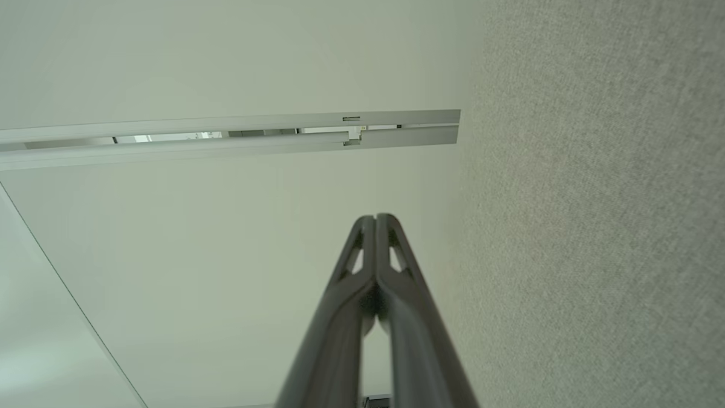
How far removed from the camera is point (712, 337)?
131 mm

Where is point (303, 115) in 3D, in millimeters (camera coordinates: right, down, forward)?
(-119, -178, 739)

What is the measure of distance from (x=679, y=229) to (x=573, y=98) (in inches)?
3.49

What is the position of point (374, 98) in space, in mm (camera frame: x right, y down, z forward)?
(24, -210, 728)

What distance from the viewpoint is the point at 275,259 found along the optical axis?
0.946m

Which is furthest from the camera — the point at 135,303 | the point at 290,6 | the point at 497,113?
the point at 135,303

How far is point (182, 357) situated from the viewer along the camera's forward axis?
114.7 cm

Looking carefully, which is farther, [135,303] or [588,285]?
[135,303]

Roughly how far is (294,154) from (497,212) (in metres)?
0.560

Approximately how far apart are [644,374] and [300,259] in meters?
0.839

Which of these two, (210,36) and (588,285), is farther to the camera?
(210,36)

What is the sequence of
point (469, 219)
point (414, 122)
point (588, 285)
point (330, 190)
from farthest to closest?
point (330, 190) → point (414, 122) → point (469, 219) → point (588, 285)

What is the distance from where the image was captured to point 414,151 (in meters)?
0.797

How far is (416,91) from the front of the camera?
72.3 cm

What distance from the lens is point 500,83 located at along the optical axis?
0.290m

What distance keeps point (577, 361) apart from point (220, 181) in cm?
76.1

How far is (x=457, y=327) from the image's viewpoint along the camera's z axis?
43.5cm

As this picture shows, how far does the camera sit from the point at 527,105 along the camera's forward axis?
24.8 centimetres

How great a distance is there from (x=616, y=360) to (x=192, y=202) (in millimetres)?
842

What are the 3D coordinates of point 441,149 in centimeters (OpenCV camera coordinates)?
(17.1, -11.7, 79.6)

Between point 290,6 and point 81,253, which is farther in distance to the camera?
point 81,253

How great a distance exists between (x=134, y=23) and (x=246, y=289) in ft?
2.189

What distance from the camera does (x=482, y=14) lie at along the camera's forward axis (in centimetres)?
33.4
